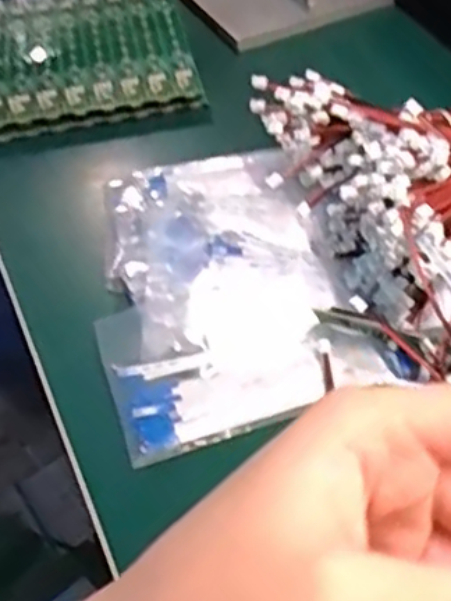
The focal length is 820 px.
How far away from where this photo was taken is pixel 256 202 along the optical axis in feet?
1.386

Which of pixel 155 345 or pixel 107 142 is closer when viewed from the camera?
pixel 155 345

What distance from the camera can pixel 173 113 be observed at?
526mm

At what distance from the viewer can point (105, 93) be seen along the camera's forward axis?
0.522 m

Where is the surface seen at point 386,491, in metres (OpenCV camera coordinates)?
(0.034, 0.041, 0.172)

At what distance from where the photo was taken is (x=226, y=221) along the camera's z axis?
1.356 ft

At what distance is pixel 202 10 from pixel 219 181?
228 mm

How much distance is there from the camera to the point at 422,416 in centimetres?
16.8

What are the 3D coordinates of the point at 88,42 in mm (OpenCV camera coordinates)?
(-92, -175, 574)

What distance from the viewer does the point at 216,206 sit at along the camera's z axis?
0.418 metres

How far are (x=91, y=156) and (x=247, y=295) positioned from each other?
182 mm

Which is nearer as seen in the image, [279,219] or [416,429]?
[416,429]

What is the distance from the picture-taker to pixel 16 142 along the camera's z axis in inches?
20.45

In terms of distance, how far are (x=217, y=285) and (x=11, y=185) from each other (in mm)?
192

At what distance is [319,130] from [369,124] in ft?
0.089

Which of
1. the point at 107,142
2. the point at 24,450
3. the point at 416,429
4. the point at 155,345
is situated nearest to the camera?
the point at 416,429

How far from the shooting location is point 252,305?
1.292ft

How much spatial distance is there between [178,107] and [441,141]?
0.693ft

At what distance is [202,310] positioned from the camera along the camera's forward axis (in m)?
0.391

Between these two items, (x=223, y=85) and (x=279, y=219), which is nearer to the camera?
(x=279, y=219)

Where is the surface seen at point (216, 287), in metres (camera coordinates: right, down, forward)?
(-0.004, -0.006, 0.397)

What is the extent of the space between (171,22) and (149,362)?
30.3cm

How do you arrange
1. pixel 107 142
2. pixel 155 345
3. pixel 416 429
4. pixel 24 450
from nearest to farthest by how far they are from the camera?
pixel 416 429 < pixel 155 345 < pixel 107 142 < pixel 24 450
